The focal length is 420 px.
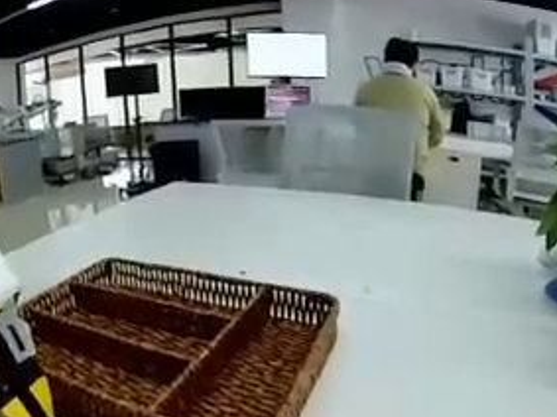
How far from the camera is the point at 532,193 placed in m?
2.422

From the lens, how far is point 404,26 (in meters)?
4.841

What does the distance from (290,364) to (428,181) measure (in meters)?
2.516

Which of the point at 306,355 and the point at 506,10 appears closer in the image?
the point at 306,355

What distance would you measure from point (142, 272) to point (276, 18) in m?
5.784

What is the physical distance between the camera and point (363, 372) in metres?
0.427

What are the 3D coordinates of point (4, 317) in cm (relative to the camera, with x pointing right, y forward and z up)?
(-22.8, 28.6, -8.7)

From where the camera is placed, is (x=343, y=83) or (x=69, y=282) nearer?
(x=69, y=282)

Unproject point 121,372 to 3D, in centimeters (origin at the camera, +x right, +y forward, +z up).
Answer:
(-16.3, 39.0, -17.1)

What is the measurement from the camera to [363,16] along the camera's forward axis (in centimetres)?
501.4

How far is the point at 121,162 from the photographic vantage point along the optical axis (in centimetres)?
566.8

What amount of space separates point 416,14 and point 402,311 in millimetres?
5221

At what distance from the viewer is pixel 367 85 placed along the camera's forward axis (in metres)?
2.327

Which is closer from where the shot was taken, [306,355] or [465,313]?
[306,355]

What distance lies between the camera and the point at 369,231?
93.0 centimetres

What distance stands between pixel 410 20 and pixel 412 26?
0.280 feet

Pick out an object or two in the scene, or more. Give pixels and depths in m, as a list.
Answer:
- tray [184,358]: 0.363 m

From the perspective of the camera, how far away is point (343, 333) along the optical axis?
0.512 metres
